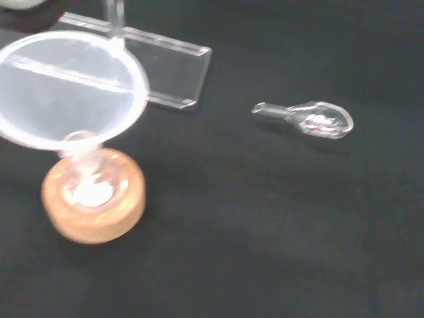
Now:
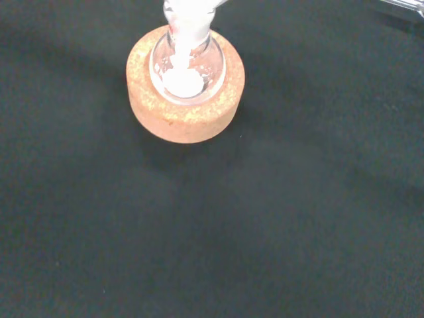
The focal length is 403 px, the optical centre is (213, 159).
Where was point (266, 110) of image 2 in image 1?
[168, 207]
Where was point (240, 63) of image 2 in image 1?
[140, 174]
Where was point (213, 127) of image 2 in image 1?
[119, 227]
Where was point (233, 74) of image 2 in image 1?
[133, 184]
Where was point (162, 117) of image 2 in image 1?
[74, 224]
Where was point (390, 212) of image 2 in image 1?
[271, 283]
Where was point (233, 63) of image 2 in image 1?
[133, 175]
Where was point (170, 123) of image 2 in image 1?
[82, 228]
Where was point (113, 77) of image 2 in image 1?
[39, 194]
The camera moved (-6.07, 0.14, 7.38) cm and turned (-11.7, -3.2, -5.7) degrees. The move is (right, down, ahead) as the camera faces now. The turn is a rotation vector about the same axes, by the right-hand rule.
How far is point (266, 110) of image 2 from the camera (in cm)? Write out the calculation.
Match in image 1: (168, 207)
Lens distortion: small
With the camera's turn undone = (168, 207) rotated by (11.7, 3.2, 5.7) degrees = (190, 121)
Parallax in x = 190 - 266 = -76 px
Pixels from centre = 190 - 213 = -23 px
Depth = (focal length × move right - pixels from centre × move ahead) / parallax = (403 × (-6.07) - (-23) × 7.38) / (-76) = (-2446.21 - (-169.74)) / (-76) = -2276.47 / (-76) = 30.0 cm
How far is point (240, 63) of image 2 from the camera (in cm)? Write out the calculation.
Match in image 1: (140, 174)
Lens distortion: small
With the camera's turn undone = (140, 174) rotated by (11.7, 3.2, 5.7) degrees = (165, 85)
Parallax in x = 165 - 240 = -75 px
Pixels from centre = 165 - 213 = -48 px
Depth = (focal length × move right - pixels from centre × move ahead) / parallax = (403 × (-6.07) - (-48) × 7.38) / (-75) = (-2446.21 - (-354.24)) / (-75) = -2091.97 / (-75) = 27.9 cm
